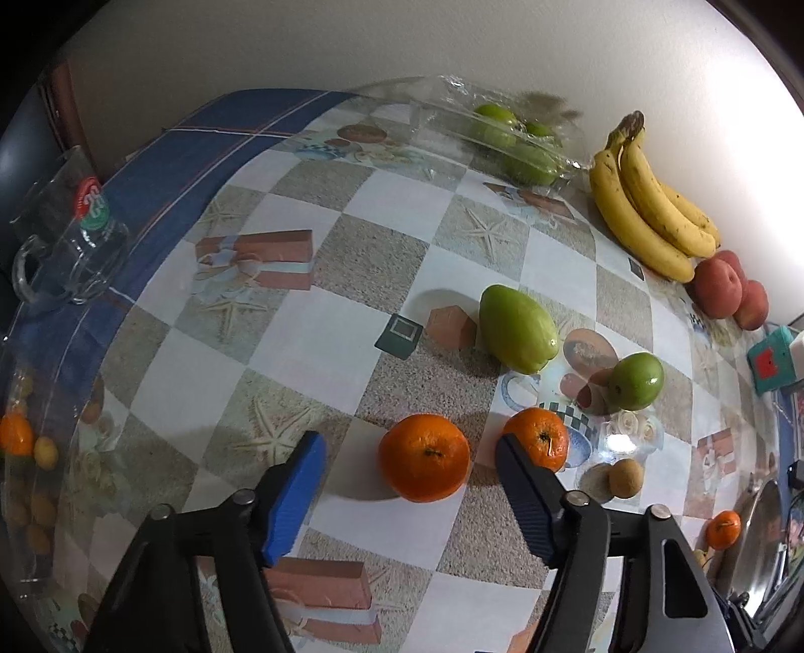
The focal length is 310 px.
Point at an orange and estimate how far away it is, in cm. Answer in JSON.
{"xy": [425, 456], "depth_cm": 11.7}
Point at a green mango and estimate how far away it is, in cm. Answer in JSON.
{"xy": [520, 334], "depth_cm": 14.6}
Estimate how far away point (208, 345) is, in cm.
15.4
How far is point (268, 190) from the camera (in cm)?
20.0
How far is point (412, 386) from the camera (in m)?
0.161
